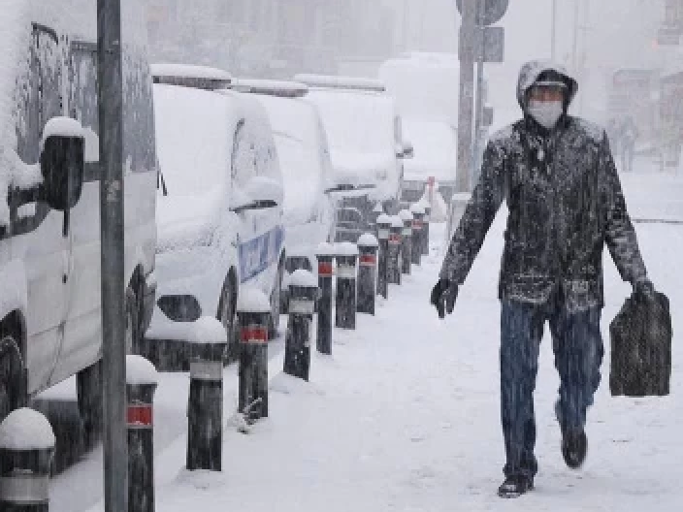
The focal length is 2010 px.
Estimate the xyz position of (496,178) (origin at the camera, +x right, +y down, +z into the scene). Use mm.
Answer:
(688, -343, 8936)

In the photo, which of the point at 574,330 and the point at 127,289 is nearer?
the point at 574,330

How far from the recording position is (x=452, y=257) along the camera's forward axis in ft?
30.0

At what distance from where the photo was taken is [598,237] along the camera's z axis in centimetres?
896

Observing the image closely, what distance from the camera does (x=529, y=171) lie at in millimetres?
8905

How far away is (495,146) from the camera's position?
890cm

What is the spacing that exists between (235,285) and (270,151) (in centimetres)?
224

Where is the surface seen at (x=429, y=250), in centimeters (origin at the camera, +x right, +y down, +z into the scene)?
(120, -7, 2757)

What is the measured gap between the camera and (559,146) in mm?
8890

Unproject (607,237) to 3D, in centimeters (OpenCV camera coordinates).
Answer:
(120, -9, 904)

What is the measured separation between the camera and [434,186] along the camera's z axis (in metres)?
34.2

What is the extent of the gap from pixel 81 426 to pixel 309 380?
2324 mm

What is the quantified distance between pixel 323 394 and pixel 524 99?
3.94 m

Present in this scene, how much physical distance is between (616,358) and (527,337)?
0.41 m

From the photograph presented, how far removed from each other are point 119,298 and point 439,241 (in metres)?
24.9

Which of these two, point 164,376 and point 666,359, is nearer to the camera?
point 666,359

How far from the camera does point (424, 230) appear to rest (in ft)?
83.4

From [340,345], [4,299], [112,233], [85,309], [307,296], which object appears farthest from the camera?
[340,345]

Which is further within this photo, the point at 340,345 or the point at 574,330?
the point at 340,345

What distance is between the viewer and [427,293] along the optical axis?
20.7m

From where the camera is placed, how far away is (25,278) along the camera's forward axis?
28.3 feet

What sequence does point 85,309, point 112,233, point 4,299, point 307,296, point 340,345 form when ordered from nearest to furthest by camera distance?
1. point 112,233
2. point 4,299
3. point 85,309
4. point 307,296
5. point 340,345

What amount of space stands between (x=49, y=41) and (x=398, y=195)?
18561 millimetres
